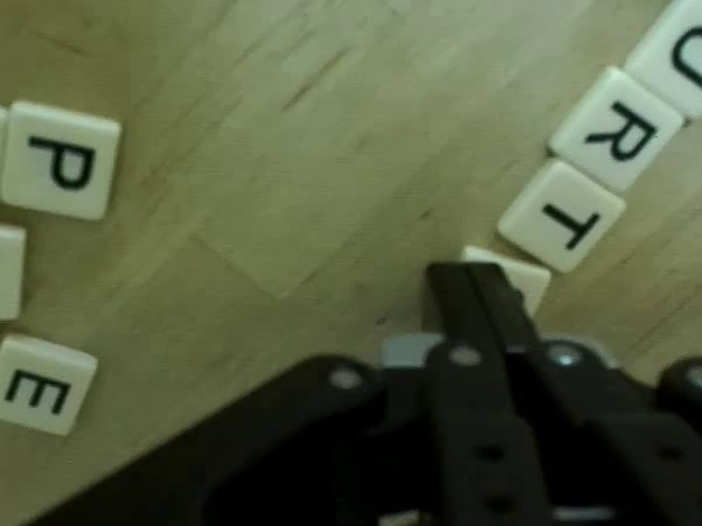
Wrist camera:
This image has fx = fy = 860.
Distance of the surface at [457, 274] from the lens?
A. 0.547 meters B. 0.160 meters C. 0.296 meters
B. 0.160 meters

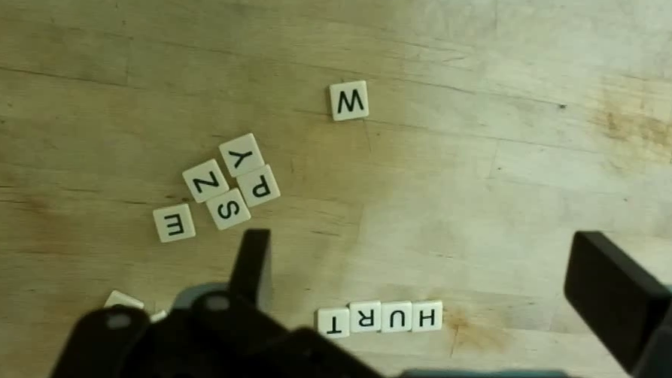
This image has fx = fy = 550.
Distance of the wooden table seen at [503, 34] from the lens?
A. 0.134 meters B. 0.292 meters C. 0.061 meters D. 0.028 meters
B. 0.292 meters

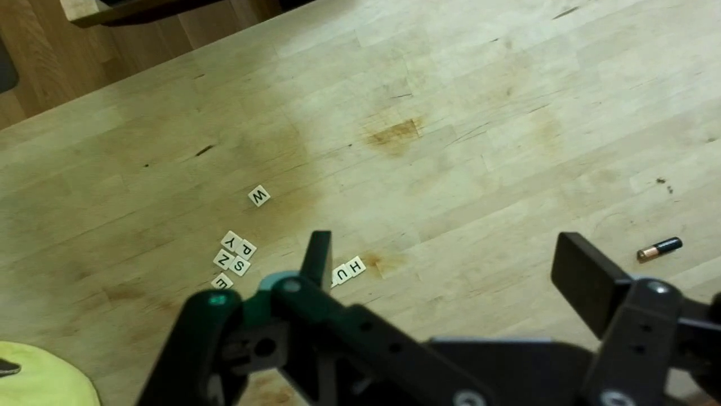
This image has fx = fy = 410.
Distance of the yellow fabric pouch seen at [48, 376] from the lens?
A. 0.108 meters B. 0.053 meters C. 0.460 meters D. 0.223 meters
C. 0.460 meters

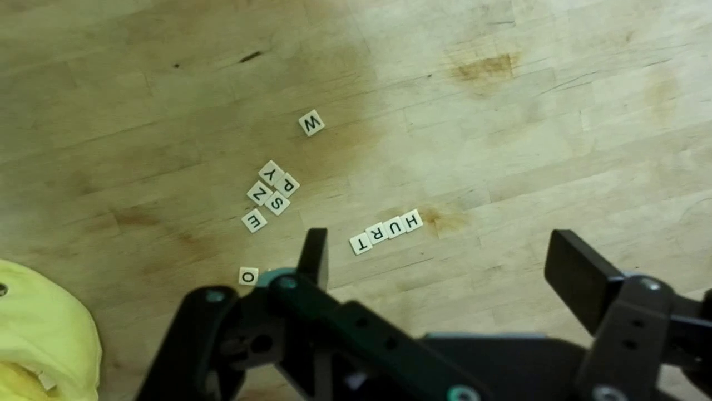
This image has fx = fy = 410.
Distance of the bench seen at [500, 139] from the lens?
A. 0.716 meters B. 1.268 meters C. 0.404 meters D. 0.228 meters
C. 0.404 meters

